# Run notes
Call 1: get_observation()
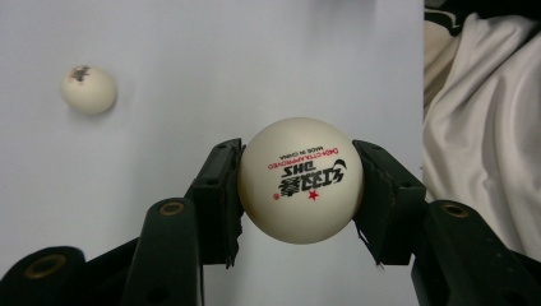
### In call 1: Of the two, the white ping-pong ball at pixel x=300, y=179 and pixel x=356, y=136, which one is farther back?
pixel x=356, y=136

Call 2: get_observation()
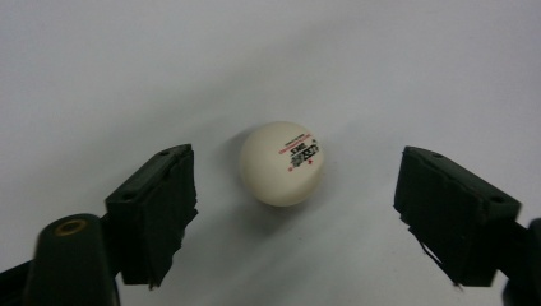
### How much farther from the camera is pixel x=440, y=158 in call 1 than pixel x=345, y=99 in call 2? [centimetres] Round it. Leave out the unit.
12

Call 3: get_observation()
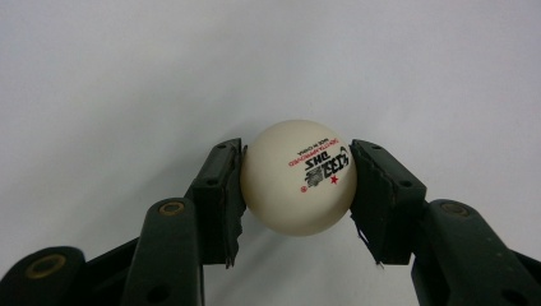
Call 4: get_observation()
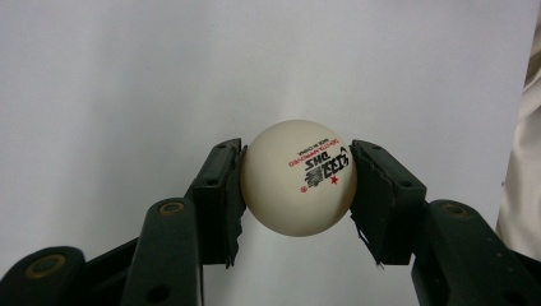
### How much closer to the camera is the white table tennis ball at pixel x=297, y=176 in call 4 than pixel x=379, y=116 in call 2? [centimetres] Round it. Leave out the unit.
9

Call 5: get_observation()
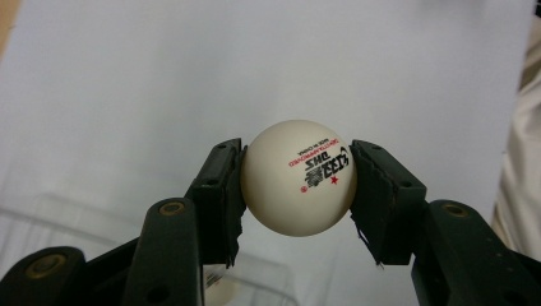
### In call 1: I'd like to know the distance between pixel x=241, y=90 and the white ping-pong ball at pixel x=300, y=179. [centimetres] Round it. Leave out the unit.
20

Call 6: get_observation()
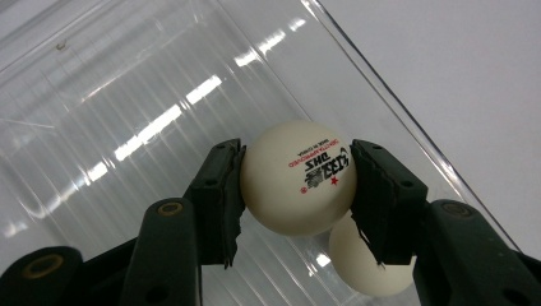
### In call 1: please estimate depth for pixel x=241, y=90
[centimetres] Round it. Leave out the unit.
26

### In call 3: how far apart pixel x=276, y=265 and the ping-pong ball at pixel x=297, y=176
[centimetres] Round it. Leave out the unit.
8

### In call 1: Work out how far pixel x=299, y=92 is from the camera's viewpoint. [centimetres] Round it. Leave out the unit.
26

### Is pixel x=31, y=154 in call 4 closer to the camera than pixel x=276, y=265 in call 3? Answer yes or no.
No.

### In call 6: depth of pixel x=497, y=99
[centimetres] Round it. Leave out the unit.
16

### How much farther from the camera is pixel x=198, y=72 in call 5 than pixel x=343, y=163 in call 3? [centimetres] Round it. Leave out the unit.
20

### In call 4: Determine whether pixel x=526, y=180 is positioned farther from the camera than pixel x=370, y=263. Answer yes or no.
Yes.

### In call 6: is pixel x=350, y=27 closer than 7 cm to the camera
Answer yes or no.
No.

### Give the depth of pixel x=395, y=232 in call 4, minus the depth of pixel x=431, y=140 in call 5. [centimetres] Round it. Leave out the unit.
-20

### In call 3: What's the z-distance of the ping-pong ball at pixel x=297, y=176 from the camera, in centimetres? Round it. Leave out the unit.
7

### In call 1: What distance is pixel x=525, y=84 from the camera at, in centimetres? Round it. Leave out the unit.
27

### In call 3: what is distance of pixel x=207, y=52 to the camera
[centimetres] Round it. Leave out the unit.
15

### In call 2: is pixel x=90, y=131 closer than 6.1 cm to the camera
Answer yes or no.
No.

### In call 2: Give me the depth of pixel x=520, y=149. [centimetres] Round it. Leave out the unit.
16

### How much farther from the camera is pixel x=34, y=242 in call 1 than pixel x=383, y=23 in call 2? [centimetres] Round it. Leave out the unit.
5

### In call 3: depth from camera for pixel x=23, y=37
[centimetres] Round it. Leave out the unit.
14

